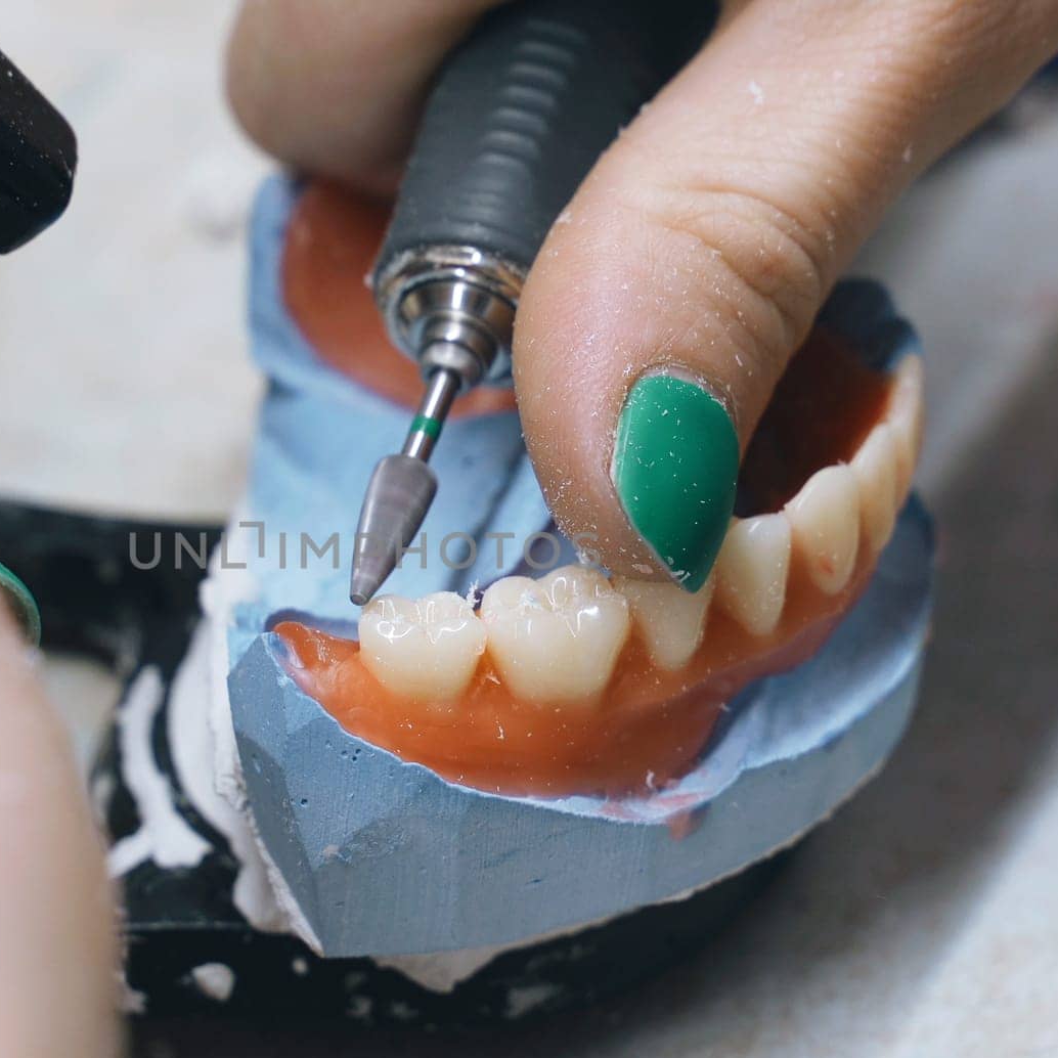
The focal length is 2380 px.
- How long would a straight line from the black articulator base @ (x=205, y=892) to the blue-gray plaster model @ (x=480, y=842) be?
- 0.031 m
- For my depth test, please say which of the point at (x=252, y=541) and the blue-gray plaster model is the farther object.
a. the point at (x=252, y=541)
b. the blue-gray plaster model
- a
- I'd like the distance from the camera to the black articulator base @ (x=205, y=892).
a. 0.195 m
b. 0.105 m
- a
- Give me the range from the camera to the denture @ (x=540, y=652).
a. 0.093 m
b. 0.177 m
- b
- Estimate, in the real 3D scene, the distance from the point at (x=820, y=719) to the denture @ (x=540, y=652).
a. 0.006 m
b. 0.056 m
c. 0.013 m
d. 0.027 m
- d
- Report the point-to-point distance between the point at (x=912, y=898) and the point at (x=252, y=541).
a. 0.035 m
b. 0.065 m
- b
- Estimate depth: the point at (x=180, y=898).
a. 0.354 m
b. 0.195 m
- b
